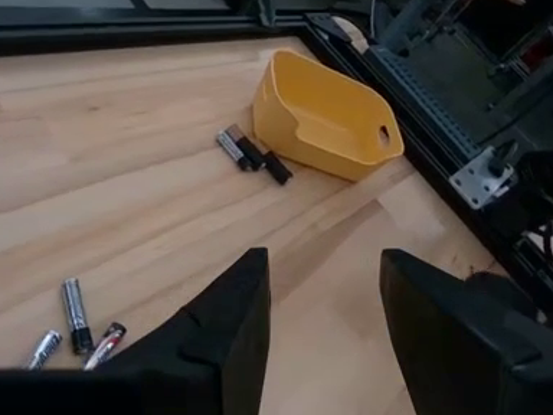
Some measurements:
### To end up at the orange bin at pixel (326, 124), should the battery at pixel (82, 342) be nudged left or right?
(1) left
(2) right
2

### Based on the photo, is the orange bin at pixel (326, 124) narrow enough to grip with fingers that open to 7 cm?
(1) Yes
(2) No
2

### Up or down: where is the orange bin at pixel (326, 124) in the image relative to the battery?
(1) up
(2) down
1

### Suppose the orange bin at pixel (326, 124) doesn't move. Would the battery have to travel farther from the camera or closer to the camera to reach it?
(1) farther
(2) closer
1

